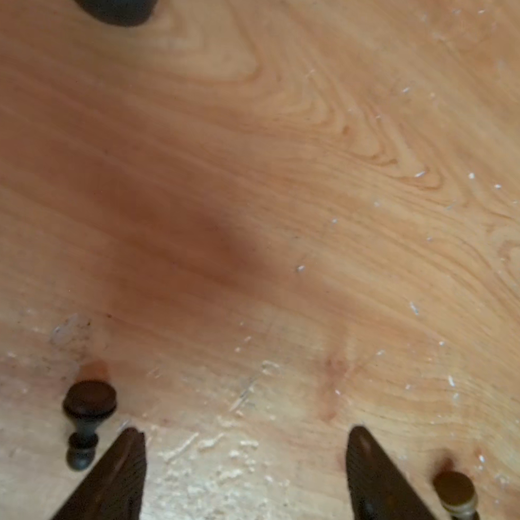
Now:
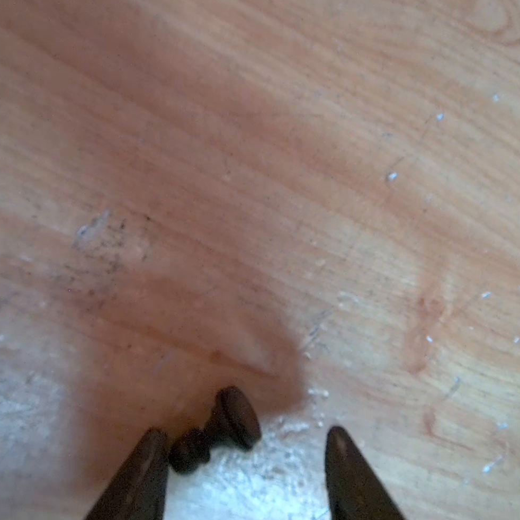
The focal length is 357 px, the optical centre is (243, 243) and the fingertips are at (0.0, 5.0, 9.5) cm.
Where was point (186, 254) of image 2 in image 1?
[139, 341]
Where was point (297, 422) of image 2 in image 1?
[233, 470]
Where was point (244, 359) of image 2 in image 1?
[188, 421]
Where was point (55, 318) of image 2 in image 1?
[34, 401]
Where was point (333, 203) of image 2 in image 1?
[255, 292]
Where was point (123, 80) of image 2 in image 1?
[89, 214]
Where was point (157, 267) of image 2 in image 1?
[116, 353]
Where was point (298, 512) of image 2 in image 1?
out of view
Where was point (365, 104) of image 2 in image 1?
[276, 216]
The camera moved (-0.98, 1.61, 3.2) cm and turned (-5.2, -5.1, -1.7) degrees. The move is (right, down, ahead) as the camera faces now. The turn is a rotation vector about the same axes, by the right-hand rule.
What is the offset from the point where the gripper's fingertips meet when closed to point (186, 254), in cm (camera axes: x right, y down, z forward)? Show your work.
Same point in image 1: (139, 341)
Lens distortion: small, but non-square pixels can throw off triangulation
Depth ≈ 9.2 cm
Right of the camera = (x - centre x) · depth / focal length = (186 - 243) · 9.2 / 357 = -1.5 cm
Down from the camera = (y - centre y) · depth / focal length = (254 - 243) · 9.2 / 357 = 0.3 cm
Offset = (right, down, depth) - fingertips = (-1.5, 0.3, 9.2) - (0.0, 5.0, 9.5) = (-1.5, -4.7, -0.3) cm
Between the fingers? no
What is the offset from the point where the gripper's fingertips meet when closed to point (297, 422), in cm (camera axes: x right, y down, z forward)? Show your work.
Same point in image 1: (233, 470)
Lens distortion: small
Corrected for the turn = (233, 470) rotated by (5.2, 5.1, 1.7) degrees = (259, 427)
Disparity in x = 259 - 297 = -38 px
Pixels from centre = 259 - 243 = 16 px
Depth = (focal length · move right - pixels from centre · move ahead) / disparity = (357 · (-0.98) - 16 · 3.2) / (-38) = (-349.86 - 51.2) / (-38) = -401.06 / (-38) = 10.6 cm
Right of the camera ≈ 1.6 cm
Down from the camera ≈ 5.0 cm
Offset = (right, down, depth) - fingertips = (1.6, 5.0, 10.6) - (0.0, 5.0, 9.5) = (1.6, 0.0, 1.1) cm
Between the fingers? maybe
